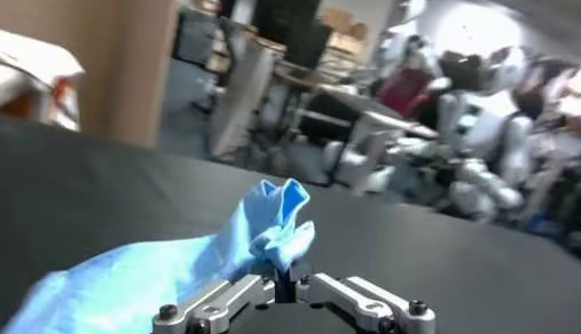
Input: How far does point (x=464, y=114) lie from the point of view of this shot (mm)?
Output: The camera is separated from point (x=464, y=114) by 2050 millimetres.
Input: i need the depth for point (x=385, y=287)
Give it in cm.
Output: Point (x=385, y=287) is at a depth of 46.2 centimetres.
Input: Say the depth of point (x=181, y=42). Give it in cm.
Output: Measured from the camera, point (x=181, y=42) is 580.6 centimetres away.
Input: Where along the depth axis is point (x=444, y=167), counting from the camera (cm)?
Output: The estimated depth of point (x=444, y=167) from the camera is 169.5 centimetres.
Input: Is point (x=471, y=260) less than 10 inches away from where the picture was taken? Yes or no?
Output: No
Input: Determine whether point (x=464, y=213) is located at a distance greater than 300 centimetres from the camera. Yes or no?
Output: No
